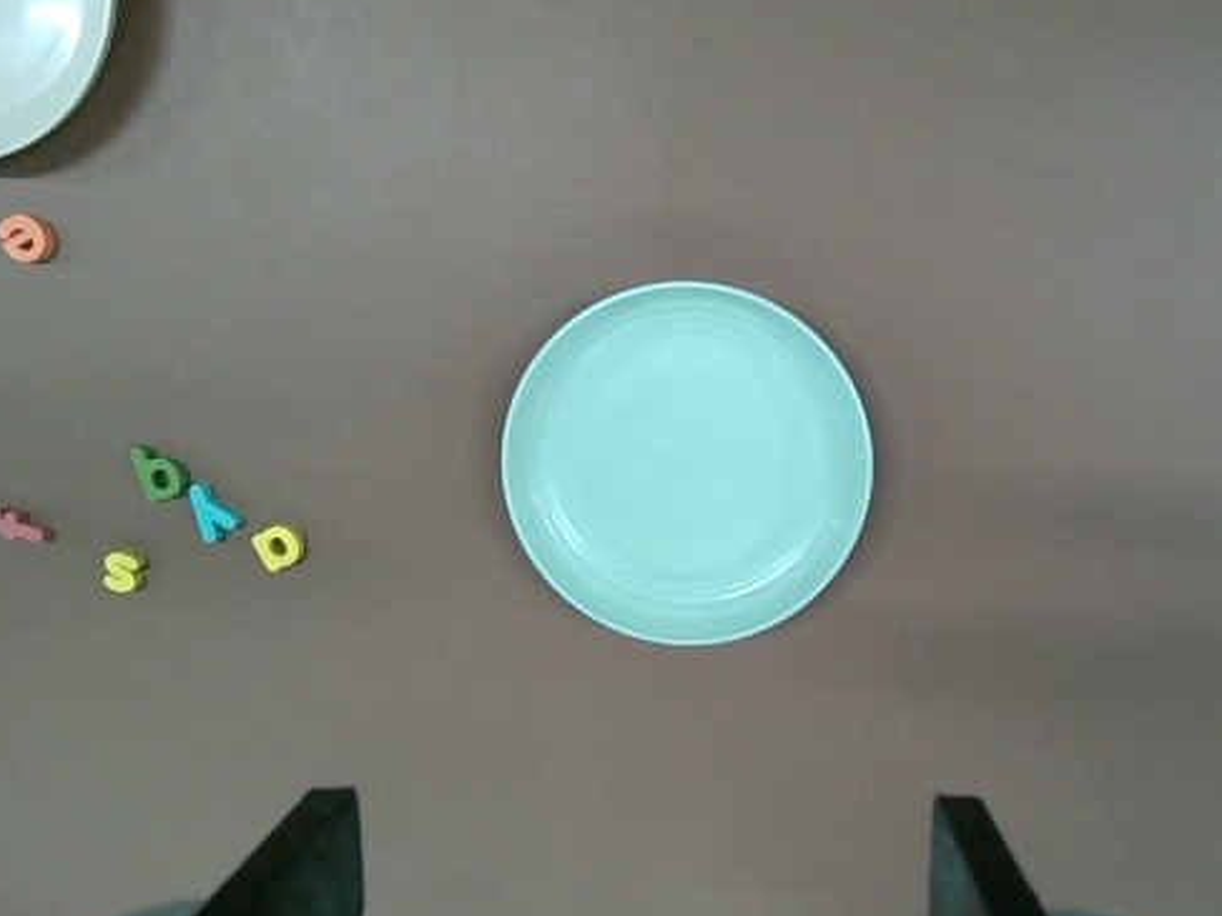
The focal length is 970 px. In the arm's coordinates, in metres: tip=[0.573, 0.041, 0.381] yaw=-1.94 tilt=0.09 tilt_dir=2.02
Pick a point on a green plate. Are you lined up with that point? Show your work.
Green plate: at (688, 452)
Spot straight below the gripper: (732, 448)
Gap right in the picture ~ -0.024 m
Gap up in the picture ~ -0.003 m
Picture right, in the arm's axes = (cos(yaw), sin(yaw)) = (cos(-1.94), sin(-1.94)) = (-0.361, -0.933)
Picture up, in the arm's axes = (-sin(yaw), cos(yaw)) = (0.933, -0.361)
Move = gap right * picture right + gap up * picture up = -0.024 * (-0.361, -0.933) + (-0.003) * (0.933, -0.361) = (0.006, 0.023) m
New position = tip + move = (0.573, 0.041) + (0.006, 0.023) = (0.579, 0.064) m
Distance to move = sqrt(0.006**2 + 0.023**2) = 0.024 m
Lined up (within 0.02 m)? 0.024 >= 0.02, so no
